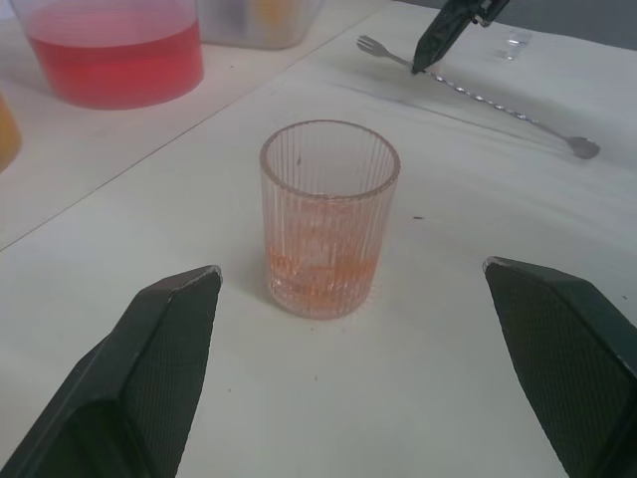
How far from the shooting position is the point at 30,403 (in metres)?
0.201

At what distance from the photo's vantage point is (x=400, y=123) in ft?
1.304

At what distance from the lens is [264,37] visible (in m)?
0.491

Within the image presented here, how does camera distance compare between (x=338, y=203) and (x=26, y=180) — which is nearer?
(x=338, y=203)

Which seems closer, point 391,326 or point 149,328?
point 149,328

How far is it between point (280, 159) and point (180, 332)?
0.151m

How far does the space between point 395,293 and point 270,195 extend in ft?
0.357

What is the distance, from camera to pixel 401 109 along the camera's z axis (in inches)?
16.50

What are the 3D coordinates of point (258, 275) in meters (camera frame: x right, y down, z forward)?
(-0.040, 0.026, 0.262)

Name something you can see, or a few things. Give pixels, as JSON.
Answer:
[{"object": "ribbed clear glass", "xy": [328, 217]}]

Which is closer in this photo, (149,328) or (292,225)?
(149,328)

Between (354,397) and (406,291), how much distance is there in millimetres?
80

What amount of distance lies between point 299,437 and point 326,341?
56 millimetres

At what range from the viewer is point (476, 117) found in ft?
1.353

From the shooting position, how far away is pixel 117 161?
0.349m

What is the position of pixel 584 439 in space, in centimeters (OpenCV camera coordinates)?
(4.5, 3.4, 6.6)

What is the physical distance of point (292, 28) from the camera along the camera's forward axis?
0.493 meters

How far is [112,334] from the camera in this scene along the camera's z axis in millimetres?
65
